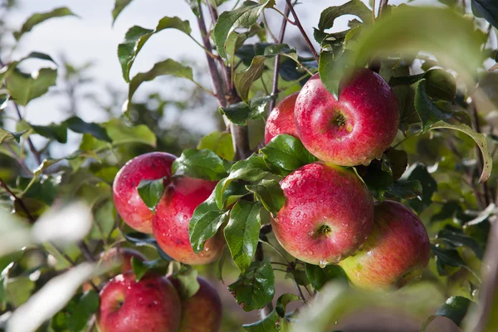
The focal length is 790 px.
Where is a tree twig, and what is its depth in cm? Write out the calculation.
Location: (278, 61)
Edges: (270, 111), (286, 5)
Size in pixels = sqrt((286 - 270)**2 + (111 - 5)**2) = 107 px
Real size ~ 9.3 cm
Depth = focal length * real size / size in pixels = 790 * 9.3 / 107 = 68.7 cm
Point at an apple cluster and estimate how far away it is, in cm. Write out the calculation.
Location: (338, 188)
Edges: (316, 74), (371, 288)
Size in pixels = sqrt((371 - 316)**2 + (288 - 74)**2) = 221 px
Real size ~ 16.3 cm
Depth = focal length * real size / size in pixels = 790 * 16.3 / 221 = 58.3 cm
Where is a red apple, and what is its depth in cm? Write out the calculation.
Location: (348, 119)
Edges: (296, 126), (398, 112)
Size in pixels = sqrt((398 - 296)**2 + (126 - 112)**2) = 103 px
Real size ~ 7.5 cm
Depth = focal length * real size / size in pixels = 790 * 7.5 / 103 = 57.5 cm
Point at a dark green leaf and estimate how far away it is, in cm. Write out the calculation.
Location: (142, 38)
Edges: (118, 58), (178, 17)
Size in pixels = sqrt((178 - 118)**2 + (58 - 17)**2) = 73 px
Real size ~ 6.4 cm
Depth = focal length * real size / size in pixels = 790 * 6.4 / 73 = 69.3 cm
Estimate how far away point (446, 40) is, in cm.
34.5
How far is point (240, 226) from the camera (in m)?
0.589
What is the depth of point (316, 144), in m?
0.585
